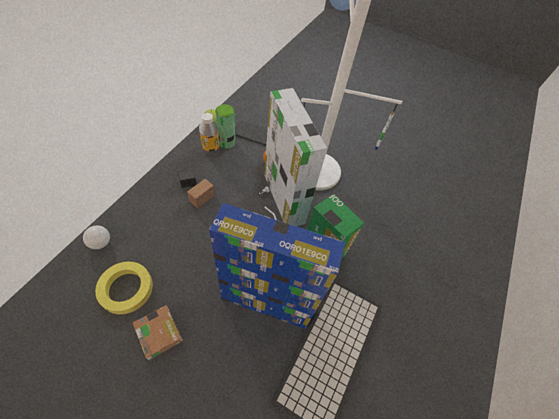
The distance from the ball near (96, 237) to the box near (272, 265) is 48.3 cm.
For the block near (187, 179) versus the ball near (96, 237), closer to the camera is the ball.
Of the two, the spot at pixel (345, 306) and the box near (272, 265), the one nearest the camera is the box near (272, 265).
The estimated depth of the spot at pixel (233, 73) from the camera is 269.7 cm.
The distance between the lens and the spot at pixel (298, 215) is 84.4 cm.
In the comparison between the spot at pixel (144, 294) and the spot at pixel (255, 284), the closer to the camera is the spot at pixel (255, 284).
